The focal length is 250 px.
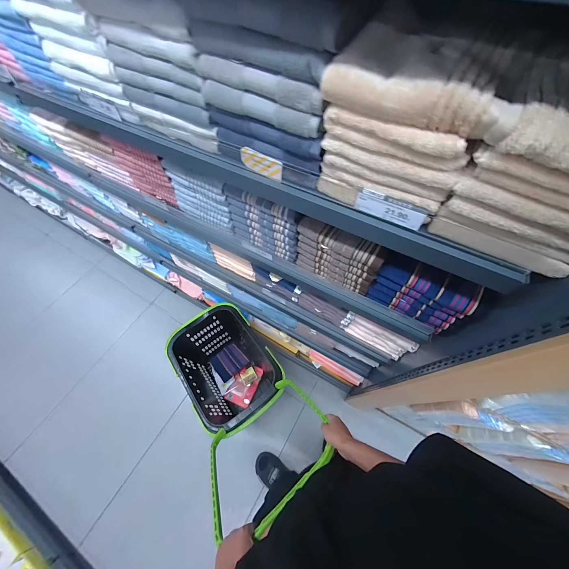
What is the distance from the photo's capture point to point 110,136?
2.052 feet

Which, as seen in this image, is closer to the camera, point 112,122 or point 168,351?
point 112,122

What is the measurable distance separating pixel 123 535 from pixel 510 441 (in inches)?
63.09

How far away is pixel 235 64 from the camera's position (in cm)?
33.6

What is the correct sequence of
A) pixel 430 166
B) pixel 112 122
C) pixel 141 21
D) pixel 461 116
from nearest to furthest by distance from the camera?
1. pixel 461 116
2. pixel 430 166
3. pixel 141 21
4. pixel 112 122

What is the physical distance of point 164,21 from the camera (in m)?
0.342

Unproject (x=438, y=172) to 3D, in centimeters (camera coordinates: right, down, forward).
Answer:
(18.8, -13.6, 30.1)

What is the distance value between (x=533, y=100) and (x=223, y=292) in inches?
45.74

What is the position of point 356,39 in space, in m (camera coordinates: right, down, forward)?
(0.083, -0.281, 0.284)

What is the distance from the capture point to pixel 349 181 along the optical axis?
1.227ft

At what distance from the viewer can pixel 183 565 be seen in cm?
112.6

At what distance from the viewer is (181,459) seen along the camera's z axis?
1.391m

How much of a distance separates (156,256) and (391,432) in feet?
5.129

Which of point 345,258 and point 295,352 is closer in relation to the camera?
point 345,258

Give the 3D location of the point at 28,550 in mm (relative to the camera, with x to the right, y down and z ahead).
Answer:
(-1000, 1038, 966)

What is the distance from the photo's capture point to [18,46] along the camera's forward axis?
0.548 metres

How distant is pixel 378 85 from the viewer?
0.855 feet

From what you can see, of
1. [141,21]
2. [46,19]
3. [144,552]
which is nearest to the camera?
[141,21]

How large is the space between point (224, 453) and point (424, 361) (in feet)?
3.548

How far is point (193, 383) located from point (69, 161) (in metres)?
0.985

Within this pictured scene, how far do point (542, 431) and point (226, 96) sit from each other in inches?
37.38

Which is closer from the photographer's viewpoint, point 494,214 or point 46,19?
point 494,214

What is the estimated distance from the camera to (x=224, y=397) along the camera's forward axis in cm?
131.6
